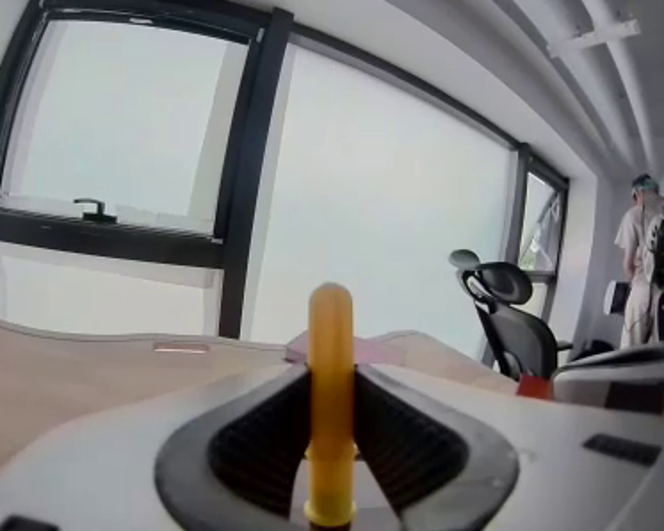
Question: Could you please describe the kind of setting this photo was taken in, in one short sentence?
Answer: It is an indoor room that looks like an office or workspace.

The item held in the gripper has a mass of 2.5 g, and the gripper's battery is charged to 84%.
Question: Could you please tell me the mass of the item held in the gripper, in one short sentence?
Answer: The item held in the gripper has a mass of 2.5 g.

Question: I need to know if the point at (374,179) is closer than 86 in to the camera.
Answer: yep

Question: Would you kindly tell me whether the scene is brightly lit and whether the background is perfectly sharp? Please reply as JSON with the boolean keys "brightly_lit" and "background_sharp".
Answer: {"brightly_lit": true, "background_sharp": false}

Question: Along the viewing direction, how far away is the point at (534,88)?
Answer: Maybe 41.1 in.

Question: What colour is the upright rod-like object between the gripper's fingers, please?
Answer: Yellow-orange

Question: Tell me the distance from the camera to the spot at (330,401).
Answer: Approximately 4.1 in.

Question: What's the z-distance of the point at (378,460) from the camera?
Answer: It's about 3.5 in away.

